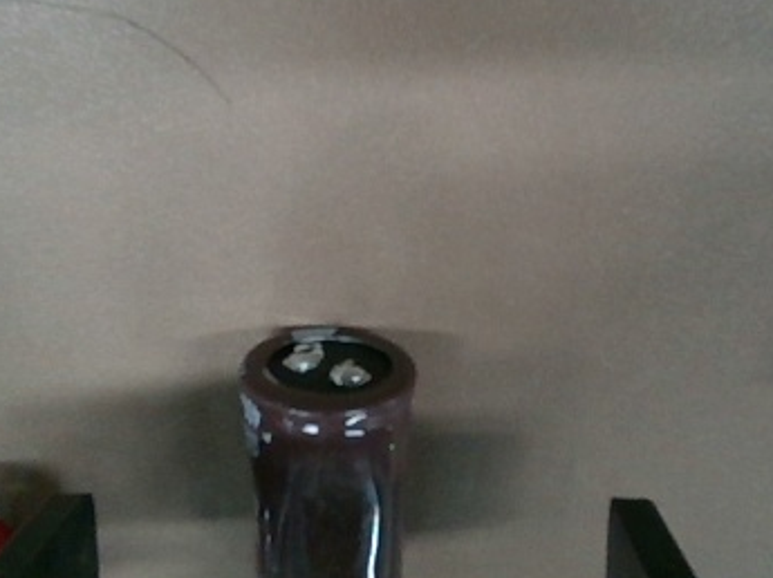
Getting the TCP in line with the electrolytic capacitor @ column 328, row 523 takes 0.2 cm to the left and 1.4 cm up.
